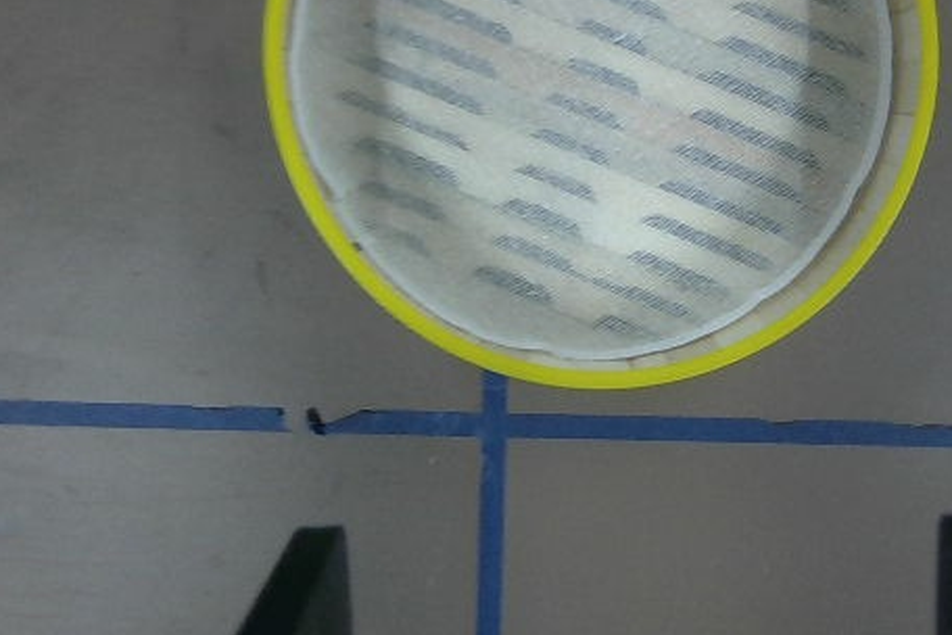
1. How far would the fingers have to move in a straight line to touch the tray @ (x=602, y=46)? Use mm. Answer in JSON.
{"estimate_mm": 218}
